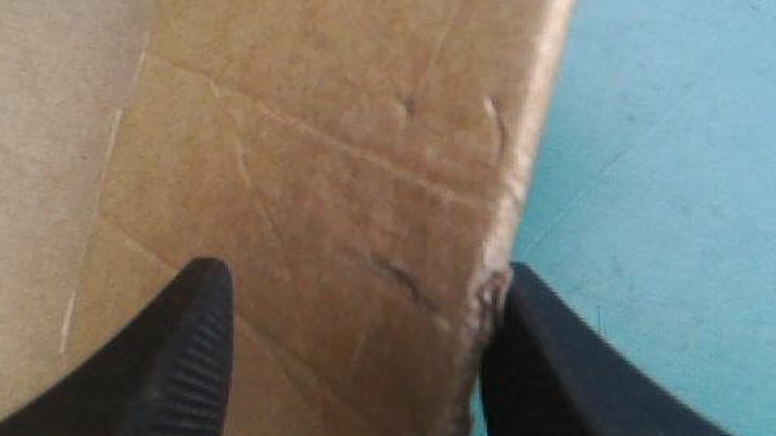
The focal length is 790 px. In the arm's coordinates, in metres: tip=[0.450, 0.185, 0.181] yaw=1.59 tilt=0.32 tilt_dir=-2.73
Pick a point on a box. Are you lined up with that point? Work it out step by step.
Box: at (273, 63)
Spot straight below the gripper: (356, 317)
Error right in the picture ≈ -0.019 m
Error up in the picture ≈ 0.038 m
Picture right, in the arm's axes = (cos(yaw), sin(yaw)) = (cos(1.59), sin(1.59)) = (-0.019, 1.000)
Picture up, in the arm's axes = (-sin(yaw), cos(yaw)) = (-1.000, -0.019)
Move = error right × picture right + error up × picture up = -0.019 × (-0.019, 1.000) + 0.038 × (-1.000, -0.019) = (-0.038, -0.020) m
Goal = tip + move = (0.450, 0.185) + (-0.038, -0.020) = (0.412, 0.165) m
Length of the move = √((-0.038)² + (-0.020)²) = 0.043 m
Lined up (within 0.02 m)? 0.043 ≥ 0.02, so no
